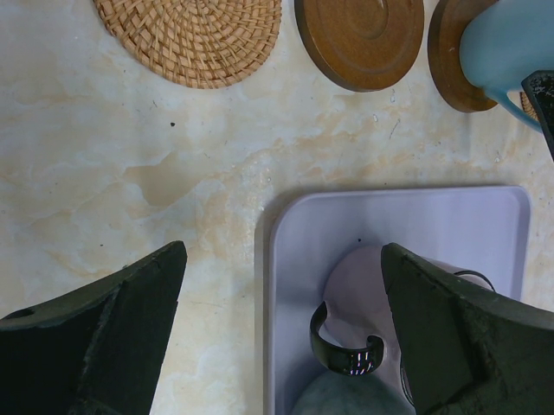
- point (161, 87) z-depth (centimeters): 19.0
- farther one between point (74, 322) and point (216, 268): point (216, 268)
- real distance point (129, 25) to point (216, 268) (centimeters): 14.7
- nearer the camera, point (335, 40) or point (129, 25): point (129, 25)
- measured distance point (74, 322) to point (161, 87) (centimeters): 15.2
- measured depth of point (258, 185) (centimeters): 22.5
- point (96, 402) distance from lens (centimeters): 8.2
